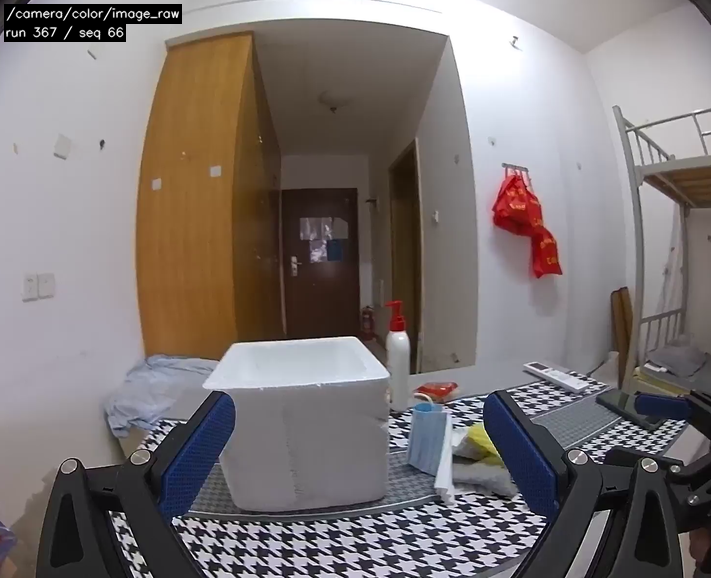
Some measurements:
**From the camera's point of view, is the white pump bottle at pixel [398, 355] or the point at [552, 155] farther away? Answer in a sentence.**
I think the point at [552, 155].

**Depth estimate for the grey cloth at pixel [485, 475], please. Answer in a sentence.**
That's 0.28 m.

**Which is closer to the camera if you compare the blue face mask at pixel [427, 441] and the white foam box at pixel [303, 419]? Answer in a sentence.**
The white foam box sits closer.

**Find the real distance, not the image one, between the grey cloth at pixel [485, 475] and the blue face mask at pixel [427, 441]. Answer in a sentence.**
My estimate is 0.09 m.

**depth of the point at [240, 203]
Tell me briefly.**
Roughly 1.58 m from the viewpoint.

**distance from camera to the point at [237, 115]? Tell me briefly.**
Maybe 1.35 m.

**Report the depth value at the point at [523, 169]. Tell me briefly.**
Looks like 1.51 m.

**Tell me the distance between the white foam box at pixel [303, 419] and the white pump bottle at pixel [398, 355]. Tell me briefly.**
About 0.28 m, straight-line.

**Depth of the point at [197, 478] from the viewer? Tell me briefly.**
0.07 m from the camera.

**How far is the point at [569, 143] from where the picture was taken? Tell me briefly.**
Depth: 1.56 m.

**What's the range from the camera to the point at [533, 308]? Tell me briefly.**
1.58 m.

